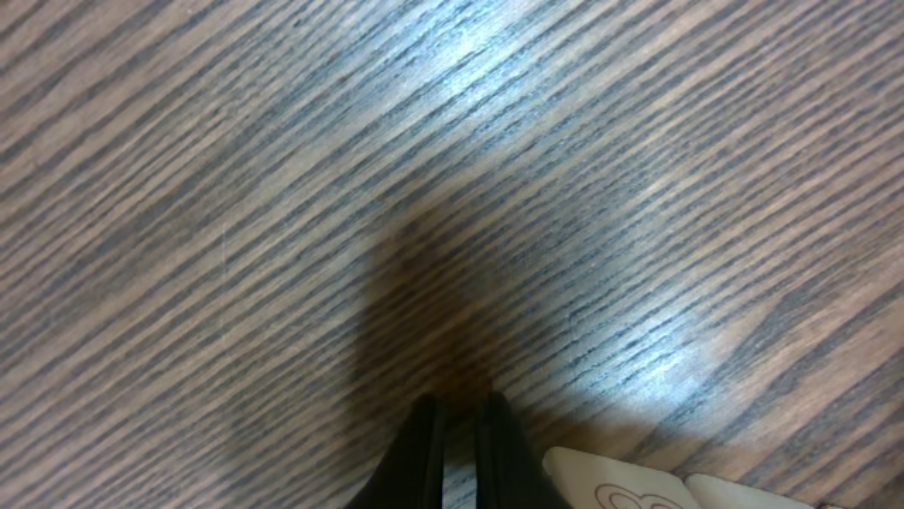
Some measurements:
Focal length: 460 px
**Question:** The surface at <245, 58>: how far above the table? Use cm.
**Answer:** 0.0

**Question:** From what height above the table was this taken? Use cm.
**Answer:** 9.1

